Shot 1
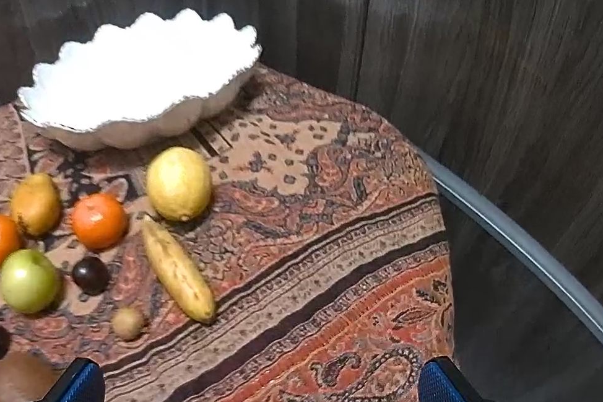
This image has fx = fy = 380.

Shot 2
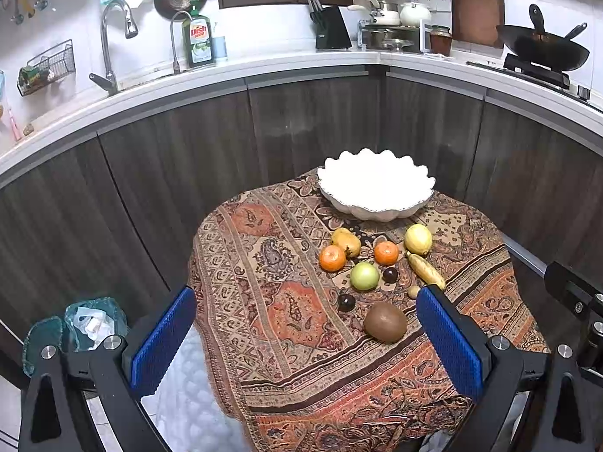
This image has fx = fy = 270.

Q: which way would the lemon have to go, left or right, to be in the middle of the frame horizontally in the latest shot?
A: left
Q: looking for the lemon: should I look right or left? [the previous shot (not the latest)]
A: left
